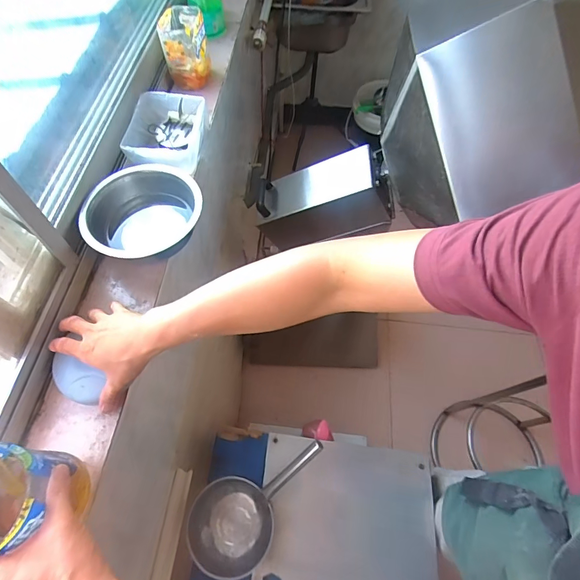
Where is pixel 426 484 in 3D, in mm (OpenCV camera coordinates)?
(307, 436, 886)

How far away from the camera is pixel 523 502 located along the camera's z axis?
48.2 centimetres

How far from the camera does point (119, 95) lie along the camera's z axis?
2.231 ft

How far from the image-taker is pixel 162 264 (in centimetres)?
61.4

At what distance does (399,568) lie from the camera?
86.0cm

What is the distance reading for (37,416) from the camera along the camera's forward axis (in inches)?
19.63

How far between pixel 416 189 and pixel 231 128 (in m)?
0.627

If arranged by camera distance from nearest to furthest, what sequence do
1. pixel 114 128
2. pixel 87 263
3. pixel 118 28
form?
pixel 87 263
pixel 114 128
pixel 118 28

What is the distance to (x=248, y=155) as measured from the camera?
125.4 centimetres

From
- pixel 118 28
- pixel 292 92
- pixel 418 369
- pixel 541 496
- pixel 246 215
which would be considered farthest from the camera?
pixel 292 92

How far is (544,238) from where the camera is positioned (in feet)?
0.857

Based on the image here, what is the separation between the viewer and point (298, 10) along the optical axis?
1.145m

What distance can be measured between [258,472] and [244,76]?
41.38 inches

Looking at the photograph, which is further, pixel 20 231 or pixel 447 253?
pixel 20 231

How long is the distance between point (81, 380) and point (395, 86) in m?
0.691

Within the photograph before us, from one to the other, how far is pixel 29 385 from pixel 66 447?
0.099 m

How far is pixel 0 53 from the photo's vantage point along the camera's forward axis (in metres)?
0.938

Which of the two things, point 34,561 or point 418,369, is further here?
point 418,369

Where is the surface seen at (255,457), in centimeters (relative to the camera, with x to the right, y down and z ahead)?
(-8.1, 37.9, 87.0)

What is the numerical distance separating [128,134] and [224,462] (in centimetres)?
72.0

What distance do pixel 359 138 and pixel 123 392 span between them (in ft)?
5.148

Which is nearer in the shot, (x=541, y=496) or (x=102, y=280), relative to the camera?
(x=541, y=496)

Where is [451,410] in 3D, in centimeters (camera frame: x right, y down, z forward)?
(56.7, 42.3, 137.9)
